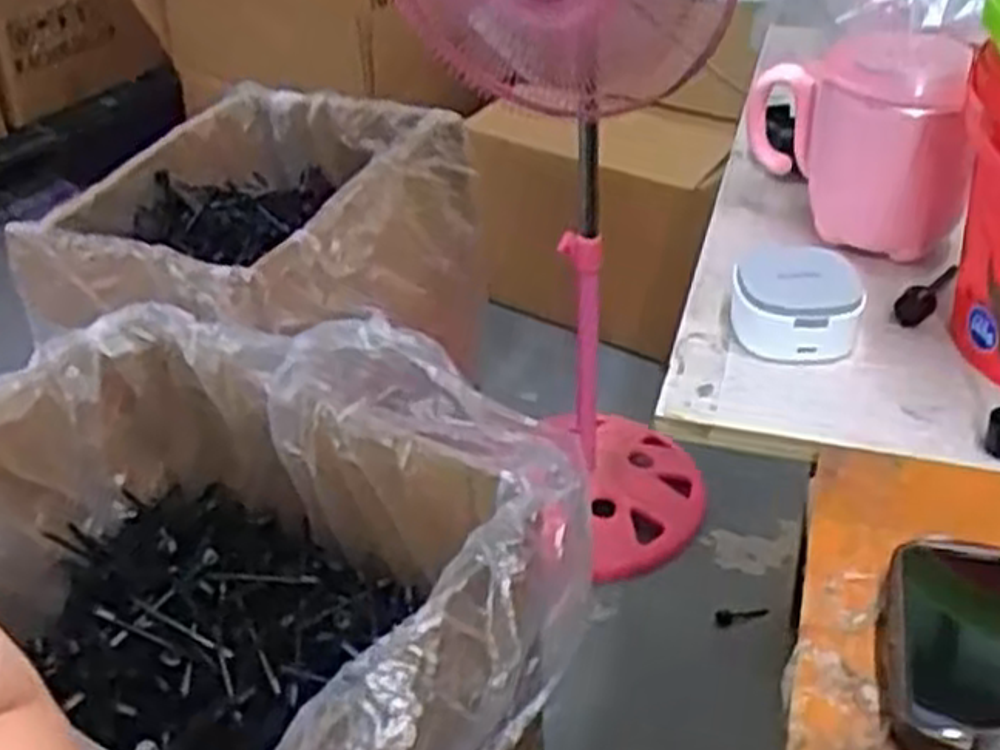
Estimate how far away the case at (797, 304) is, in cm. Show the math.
Edge pixels: (730, 302), (865, 302)
Actual span ≈ 5.9 cm
Span in the image = 865 - 730 = 135 px
Focal length ≈ 1110 px
Distance = focal length * actual span / span in the image = 1110 * 5.9 / 135 = 48.5 cm
